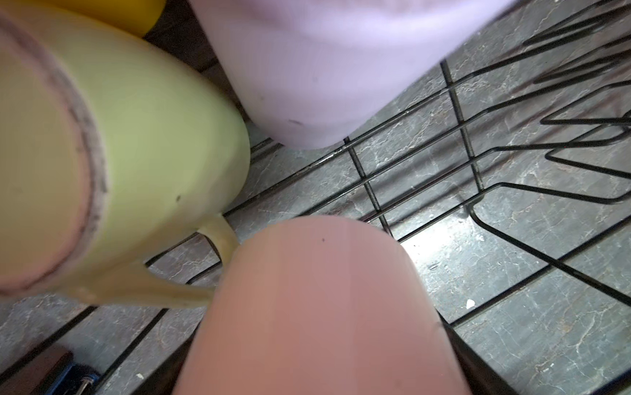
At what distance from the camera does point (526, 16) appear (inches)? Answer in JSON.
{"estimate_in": 7.1}
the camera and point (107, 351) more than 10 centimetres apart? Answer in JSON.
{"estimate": true}
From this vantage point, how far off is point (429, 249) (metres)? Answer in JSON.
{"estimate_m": 0.207}
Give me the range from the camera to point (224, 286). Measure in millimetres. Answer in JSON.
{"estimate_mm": 71}
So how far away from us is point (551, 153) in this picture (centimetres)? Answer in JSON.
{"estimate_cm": 20.3}
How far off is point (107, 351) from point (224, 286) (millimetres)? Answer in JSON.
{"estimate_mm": 201}
